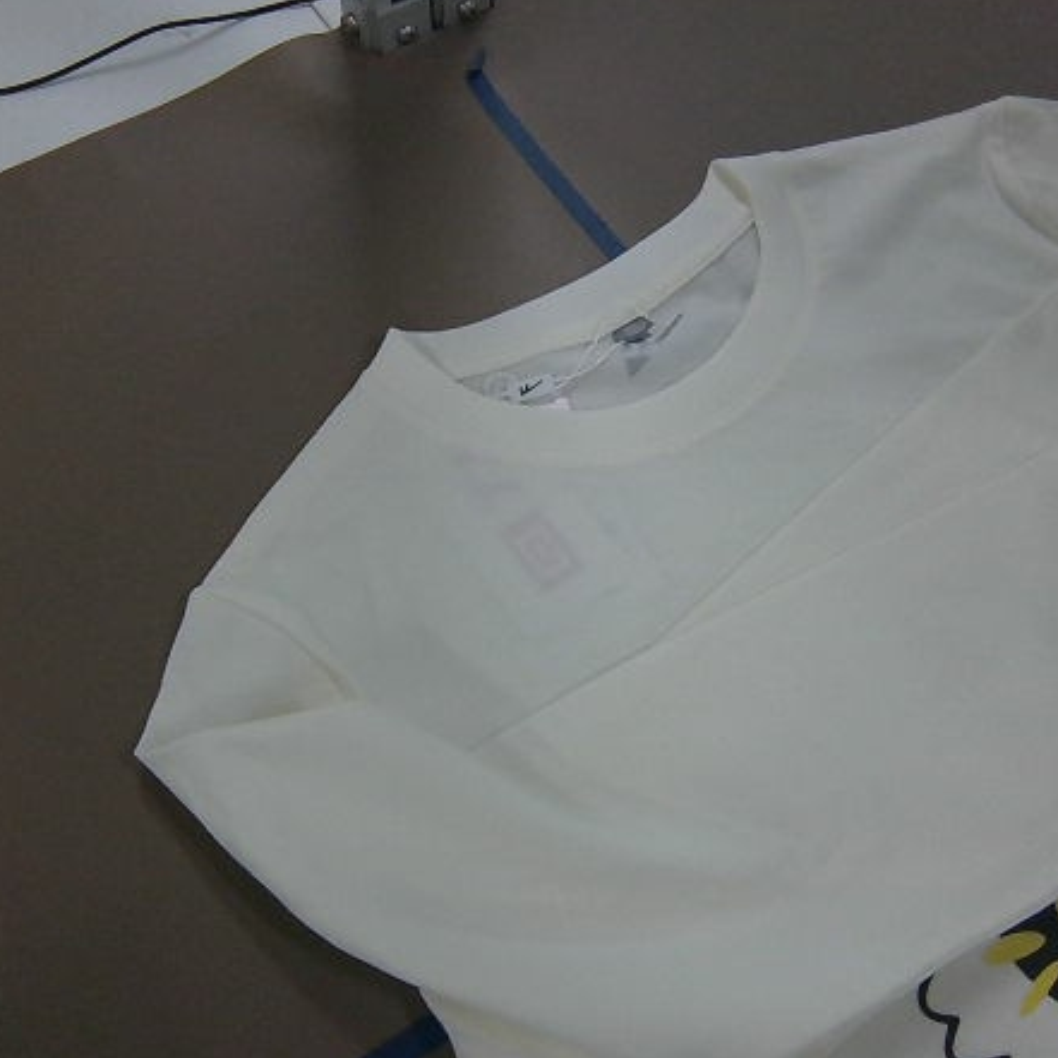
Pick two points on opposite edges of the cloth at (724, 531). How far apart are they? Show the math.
Actual size ≈ 28.7 cm
Edge pixels: (552, 293), (1009, 924)
Apparent size = √((1009 − 552)² + (924 − 293)²) = 779 px
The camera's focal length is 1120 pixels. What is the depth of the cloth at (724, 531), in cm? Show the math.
Depth = focal length × actual size / apparent size = 1120 × 28.7 / 779 = 41.3 cm
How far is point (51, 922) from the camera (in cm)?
35.4
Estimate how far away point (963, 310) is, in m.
0.460
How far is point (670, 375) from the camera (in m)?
0.444
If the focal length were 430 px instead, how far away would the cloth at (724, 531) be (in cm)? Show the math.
Depth = focal length × actual size / apparent size = 430 × 28.7 / 779 = 15.8 cm
